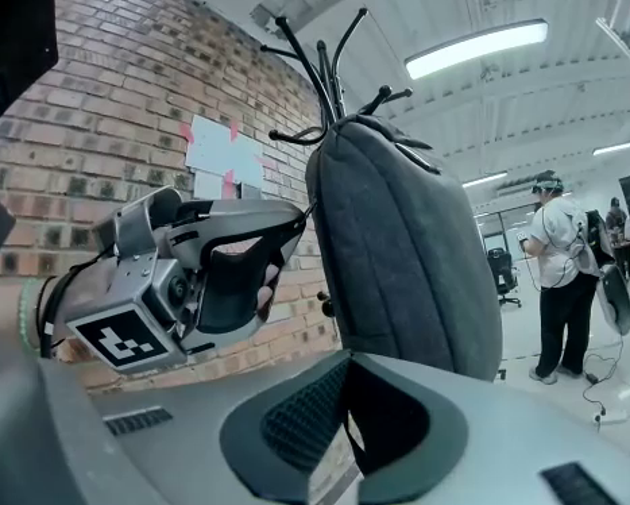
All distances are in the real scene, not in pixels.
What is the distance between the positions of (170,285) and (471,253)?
25.6cm

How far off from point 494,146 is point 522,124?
0.62 meters

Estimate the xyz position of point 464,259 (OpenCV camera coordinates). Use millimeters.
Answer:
(143, 7, 163)

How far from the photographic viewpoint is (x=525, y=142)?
2127 millimetres

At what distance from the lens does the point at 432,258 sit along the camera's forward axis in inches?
5.94

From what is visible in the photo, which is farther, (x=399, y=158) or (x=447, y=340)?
(x=399, y=158)

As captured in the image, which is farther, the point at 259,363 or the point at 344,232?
the point at 259,363

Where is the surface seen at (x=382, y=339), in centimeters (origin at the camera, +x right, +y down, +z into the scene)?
(5.3, 7.1, 15.2)

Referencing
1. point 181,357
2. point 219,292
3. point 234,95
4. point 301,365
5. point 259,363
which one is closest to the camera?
point 301,365

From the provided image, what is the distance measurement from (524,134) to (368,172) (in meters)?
4.38

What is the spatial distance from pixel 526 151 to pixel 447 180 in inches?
185.79

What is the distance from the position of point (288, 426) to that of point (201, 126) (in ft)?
2.82

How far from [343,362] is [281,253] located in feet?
0.38

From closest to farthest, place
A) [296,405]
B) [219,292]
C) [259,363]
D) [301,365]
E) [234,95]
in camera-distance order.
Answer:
[296,405] < [301,365] < [219,292] < [259,363] < [234,95]

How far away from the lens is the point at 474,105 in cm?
177.9

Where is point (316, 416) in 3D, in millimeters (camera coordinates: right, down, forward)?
(-2, 74, 78)

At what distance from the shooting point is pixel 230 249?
0.66 meters

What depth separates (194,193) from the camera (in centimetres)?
59.5

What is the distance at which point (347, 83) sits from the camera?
66.54 inches

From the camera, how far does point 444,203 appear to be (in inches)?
7.03

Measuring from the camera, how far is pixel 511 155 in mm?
2574

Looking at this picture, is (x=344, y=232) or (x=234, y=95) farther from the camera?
(x=234, y=95)

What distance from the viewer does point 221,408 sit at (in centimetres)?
5.9
